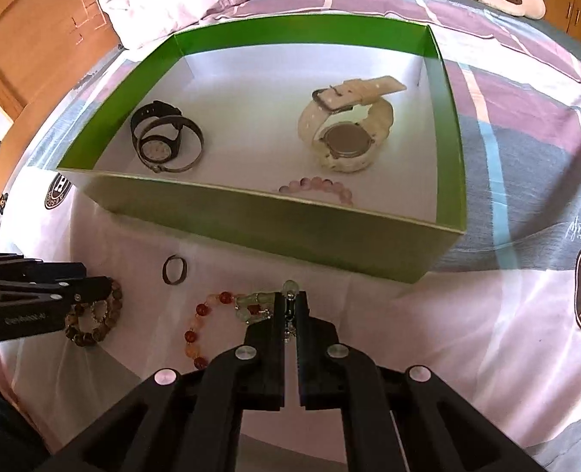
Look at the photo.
range to the surface at (78, 295): 14 cm
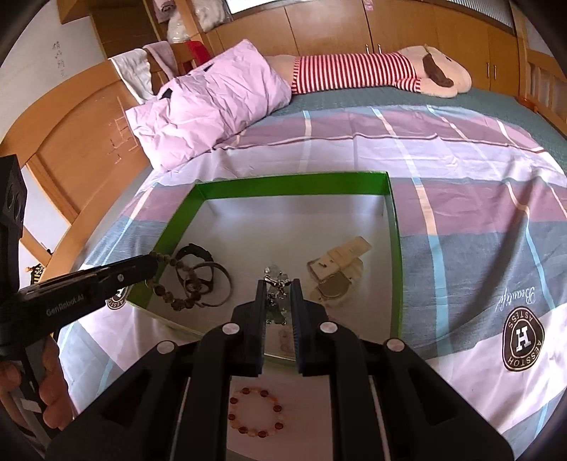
range to the surface at (303, 85): 76 cm
